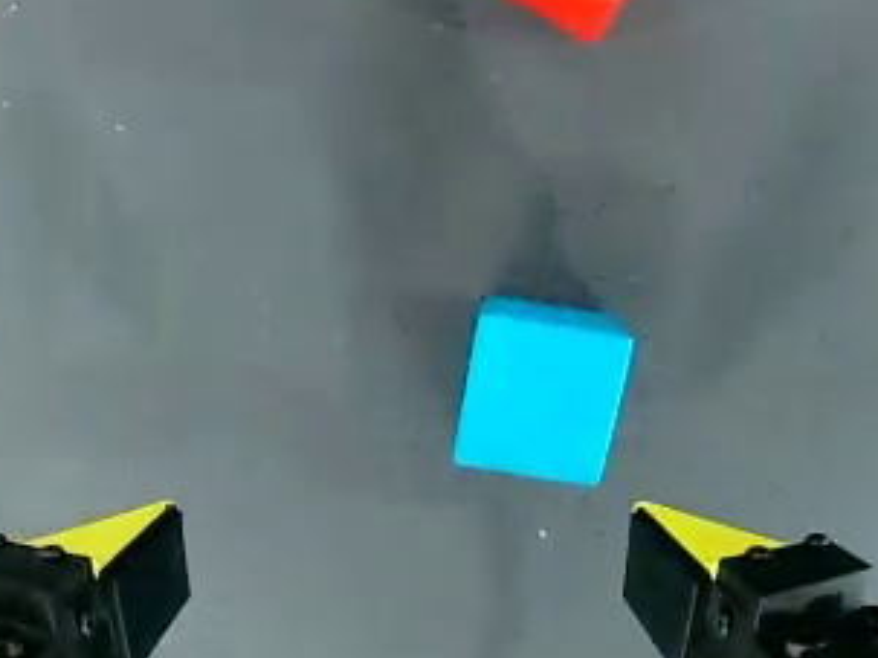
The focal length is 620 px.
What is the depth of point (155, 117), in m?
0.151
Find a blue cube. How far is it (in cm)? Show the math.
Position in the image: (546, 369)
Opposite edges: (466, 377), (617, 406)
Size in pixels = sqrt((617 - 466)**2 + (406 - 377)**2) = 154 px
Real size ~ 2.9 cm
Depth = focal length * real size / size in pixels = 620 * 2.9 / 154 = 11.7 cm
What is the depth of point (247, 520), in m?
0.160
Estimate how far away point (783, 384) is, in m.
0.133
